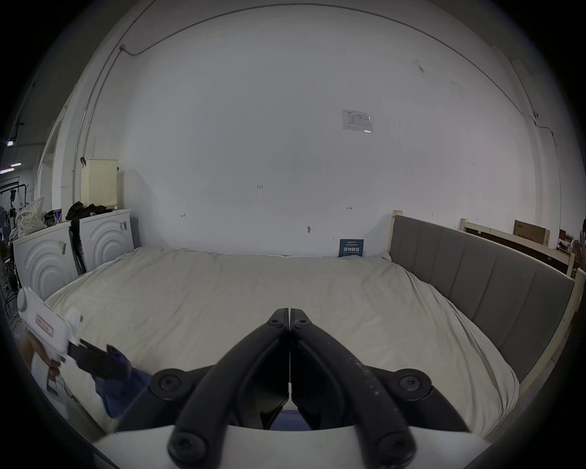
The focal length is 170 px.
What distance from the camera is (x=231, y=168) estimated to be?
3.671 feet

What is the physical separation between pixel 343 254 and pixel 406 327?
2.599 feet

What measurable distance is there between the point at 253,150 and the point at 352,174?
2.269 feet

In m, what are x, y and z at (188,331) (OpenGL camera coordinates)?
(-0.321, -0.295, -0.418)

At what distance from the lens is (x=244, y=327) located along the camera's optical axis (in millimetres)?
476

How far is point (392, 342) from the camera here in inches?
15.14

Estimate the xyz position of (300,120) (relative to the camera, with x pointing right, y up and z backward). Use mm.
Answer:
(49, 784, -1025)

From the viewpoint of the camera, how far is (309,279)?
813 mm

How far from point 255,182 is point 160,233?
1.001 m

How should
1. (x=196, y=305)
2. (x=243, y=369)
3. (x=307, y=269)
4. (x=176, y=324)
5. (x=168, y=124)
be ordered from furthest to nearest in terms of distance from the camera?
(x=168, y=124) → (x=307, y=269) → (x=196, y=305) → (x=176, y=324) → (x=243, y=369)

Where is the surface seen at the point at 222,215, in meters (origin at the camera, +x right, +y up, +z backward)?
(-0.518, 0.145, -1.192)

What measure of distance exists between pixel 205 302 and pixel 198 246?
2.671 feet

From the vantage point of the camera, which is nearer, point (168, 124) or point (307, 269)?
point (307, 269)

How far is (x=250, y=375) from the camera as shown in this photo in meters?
0.049

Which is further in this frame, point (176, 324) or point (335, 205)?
point (335, 205)

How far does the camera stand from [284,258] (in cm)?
112.1

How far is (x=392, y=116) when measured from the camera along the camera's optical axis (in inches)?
37.99

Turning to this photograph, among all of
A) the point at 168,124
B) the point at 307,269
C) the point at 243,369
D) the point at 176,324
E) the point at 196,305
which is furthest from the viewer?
the point at 168,124

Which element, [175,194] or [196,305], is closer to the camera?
[196,305]

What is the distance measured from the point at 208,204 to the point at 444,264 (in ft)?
4.764

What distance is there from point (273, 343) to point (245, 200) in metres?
1.175

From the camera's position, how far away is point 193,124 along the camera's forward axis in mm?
1045

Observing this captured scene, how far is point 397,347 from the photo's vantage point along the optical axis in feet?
1.187
